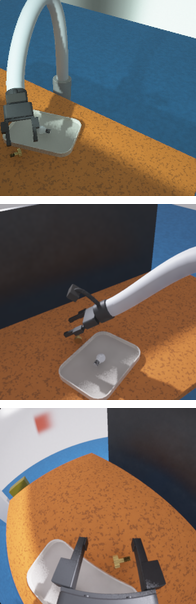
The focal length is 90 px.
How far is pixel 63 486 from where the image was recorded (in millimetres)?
332

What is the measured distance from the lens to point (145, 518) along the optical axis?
8.53 inches

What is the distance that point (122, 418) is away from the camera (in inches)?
11.60

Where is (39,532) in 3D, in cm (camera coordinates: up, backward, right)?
(-8.1, -23.1, -18.4)

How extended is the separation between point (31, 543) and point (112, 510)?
26.8 centimetres

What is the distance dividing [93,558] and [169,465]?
425mm

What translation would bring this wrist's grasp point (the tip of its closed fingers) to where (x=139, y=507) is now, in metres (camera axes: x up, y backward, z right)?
(0.045, -0.118, 0.103)

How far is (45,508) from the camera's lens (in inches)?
11.06

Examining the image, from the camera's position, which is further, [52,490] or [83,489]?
[52,490]

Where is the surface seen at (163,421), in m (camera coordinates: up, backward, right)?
(0.321, -0.162, 0.227)

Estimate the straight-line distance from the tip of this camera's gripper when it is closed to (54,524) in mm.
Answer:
189

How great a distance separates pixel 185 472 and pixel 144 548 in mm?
324

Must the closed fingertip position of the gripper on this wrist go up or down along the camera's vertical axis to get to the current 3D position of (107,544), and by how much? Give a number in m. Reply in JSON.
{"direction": "down", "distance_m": 0.039}

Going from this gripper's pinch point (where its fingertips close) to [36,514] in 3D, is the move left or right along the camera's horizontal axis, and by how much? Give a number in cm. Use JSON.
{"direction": "left", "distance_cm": 23.9}

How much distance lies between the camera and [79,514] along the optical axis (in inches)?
9.92

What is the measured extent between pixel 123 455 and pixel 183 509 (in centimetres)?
44.8

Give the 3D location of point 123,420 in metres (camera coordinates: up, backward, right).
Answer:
(0.440, -0.298, 0.114)

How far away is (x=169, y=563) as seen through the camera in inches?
5.34

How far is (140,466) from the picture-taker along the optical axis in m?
0.41

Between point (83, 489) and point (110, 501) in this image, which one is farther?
point (83, 489)

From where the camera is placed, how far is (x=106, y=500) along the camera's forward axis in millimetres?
267

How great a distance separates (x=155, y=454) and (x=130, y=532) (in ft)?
1.15

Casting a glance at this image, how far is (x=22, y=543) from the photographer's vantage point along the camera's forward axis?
213mm

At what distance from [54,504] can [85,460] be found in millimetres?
293
